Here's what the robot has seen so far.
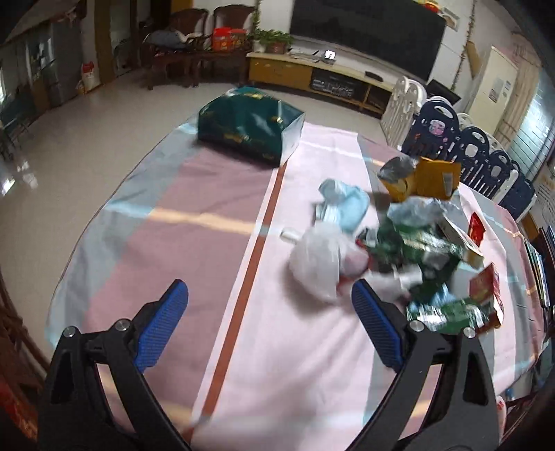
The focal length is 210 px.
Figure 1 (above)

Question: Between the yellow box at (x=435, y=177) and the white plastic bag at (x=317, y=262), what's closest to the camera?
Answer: The white plastic bag.

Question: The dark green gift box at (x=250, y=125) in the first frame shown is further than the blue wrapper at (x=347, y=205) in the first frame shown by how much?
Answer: 51 millimetres.

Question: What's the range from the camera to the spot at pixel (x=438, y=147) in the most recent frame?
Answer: 1096 millimetres.

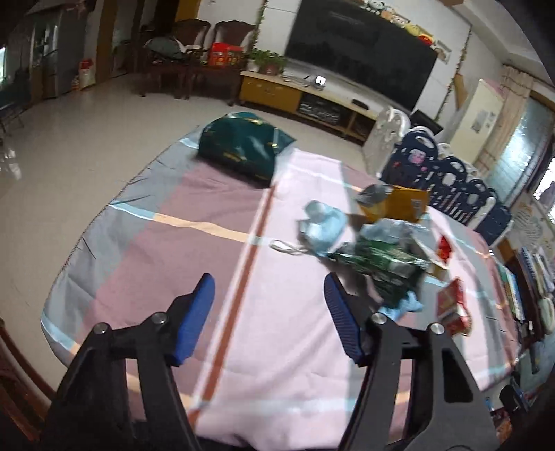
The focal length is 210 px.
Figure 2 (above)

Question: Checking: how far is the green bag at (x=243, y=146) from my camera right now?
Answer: 338 millimetres.

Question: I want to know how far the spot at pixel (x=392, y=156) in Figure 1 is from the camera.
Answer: 402 millimetres.

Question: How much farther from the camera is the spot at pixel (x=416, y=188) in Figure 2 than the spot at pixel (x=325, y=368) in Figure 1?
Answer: 1228 millimetres.

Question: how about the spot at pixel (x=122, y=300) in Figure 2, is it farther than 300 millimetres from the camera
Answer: Nope.

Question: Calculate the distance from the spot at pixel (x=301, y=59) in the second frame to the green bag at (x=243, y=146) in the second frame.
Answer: 2355 millimetres.

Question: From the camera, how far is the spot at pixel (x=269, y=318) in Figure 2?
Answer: 210 millimetres.

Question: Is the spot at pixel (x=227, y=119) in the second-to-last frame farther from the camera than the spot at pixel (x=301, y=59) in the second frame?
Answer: Nope.

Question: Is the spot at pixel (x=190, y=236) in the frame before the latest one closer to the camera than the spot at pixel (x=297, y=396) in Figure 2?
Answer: Nope.

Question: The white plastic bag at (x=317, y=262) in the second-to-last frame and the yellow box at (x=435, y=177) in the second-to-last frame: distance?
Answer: 209 millimetres.

